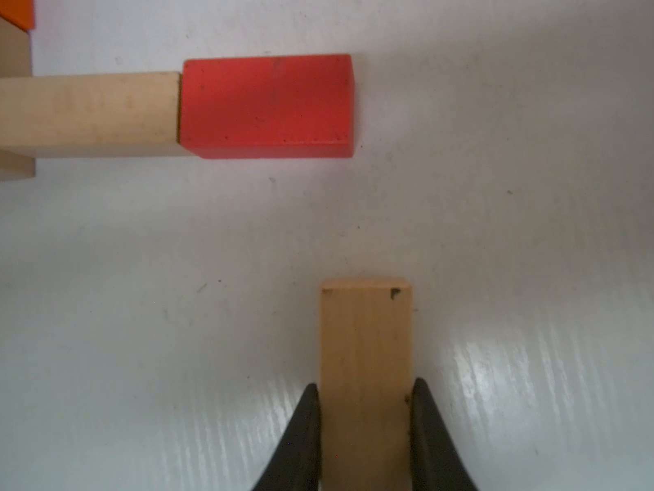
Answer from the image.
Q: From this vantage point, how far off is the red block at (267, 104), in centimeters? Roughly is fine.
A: 10
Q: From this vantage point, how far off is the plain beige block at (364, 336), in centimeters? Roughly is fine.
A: 8
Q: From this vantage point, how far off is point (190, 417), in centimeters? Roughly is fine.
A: 11
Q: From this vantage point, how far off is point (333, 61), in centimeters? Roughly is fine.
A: 9
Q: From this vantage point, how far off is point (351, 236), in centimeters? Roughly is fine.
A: 10
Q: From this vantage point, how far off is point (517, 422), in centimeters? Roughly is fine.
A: 9
